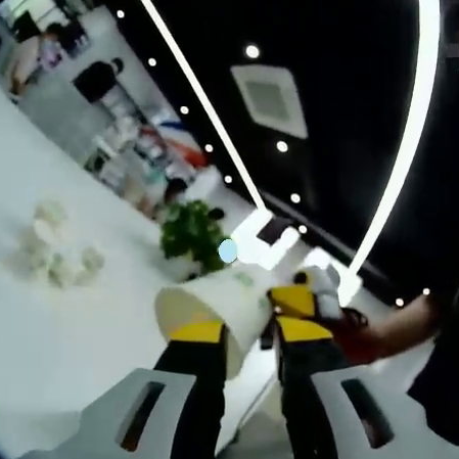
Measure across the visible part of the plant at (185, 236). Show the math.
Real size ≈ 24.5 cm
Endpoints: (162, 235), (226, 238)
Size in pixels = sqrt((226 - 162)^2 + (238 - 235)^2) = 64 px
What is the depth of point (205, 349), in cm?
8.7
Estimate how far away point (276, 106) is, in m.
2.24
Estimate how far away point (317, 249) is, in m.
5.36
